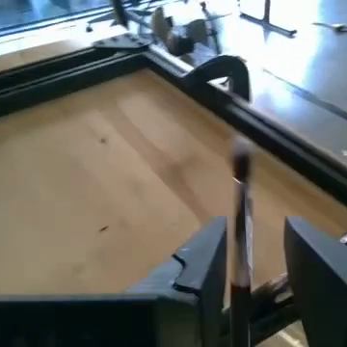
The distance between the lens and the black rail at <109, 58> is 432 mm.
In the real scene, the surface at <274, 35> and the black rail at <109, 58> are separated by 2638 mm, point to point.
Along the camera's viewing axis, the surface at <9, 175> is 307 mm out.
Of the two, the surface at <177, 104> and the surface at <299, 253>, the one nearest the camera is the surface at <299, 253>.
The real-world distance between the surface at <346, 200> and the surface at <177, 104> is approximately 214 mm.
